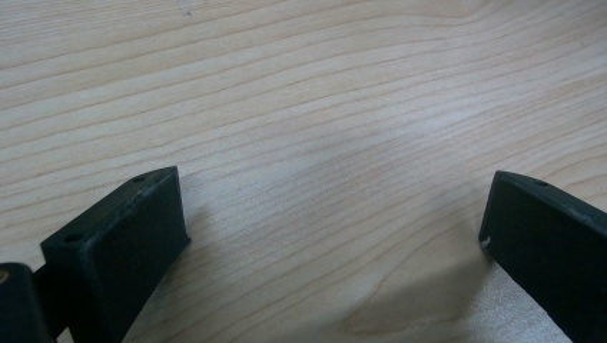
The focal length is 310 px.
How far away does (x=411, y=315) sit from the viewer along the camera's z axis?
0.293 ft

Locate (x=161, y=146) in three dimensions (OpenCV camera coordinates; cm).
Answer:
(-5.1, -0.9, 11.1)

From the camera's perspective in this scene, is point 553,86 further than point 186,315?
Yes

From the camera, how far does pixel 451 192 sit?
10.5 centimetres

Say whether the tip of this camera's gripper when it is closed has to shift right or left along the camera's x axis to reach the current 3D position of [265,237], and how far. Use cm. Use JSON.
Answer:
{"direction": "left", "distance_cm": 2.2}

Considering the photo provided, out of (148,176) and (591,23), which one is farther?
(591,23)

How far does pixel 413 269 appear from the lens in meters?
0.095

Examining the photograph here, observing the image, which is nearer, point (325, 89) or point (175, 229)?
point (175, 229)

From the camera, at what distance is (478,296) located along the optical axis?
9.2cm

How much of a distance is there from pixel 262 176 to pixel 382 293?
0.053 meters

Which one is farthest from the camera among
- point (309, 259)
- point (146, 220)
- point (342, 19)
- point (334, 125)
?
point (342, 19)

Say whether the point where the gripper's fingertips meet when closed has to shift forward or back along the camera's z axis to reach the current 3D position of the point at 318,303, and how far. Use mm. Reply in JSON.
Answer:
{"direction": "back", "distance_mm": 23}

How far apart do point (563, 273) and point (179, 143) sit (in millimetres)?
113

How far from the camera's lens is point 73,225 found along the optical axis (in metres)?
0.060

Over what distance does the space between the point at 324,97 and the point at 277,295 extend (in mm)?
73

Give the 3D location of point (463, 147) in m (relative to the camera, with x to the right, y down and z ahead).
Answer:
(0.058, -0.009, 0.113)

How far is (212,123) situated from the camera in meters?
0.115

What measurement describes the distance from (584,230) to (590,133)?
0.083m

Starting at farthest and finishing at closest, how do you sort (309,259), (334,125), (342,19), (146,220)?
(342,19) > (334,125) > (309,259) > (146,220)

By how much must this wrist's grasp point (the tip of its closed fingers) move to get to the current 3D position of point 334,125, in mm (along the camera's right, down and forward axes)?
(2, -25, 2)

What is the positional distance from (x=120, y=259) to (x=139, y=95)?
7.9cm

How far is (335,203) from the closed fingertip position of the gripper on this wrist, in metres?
0.011

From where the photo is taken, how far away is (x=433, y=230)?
100 mm

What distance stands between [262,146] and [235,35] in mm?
56

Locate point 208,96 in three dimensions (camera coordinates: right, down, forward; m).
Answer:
(-0.037, -0.029, 0.120)

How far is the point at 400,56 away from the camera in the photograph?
130mm

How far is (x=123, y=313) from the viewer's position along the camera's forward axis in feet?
0.209
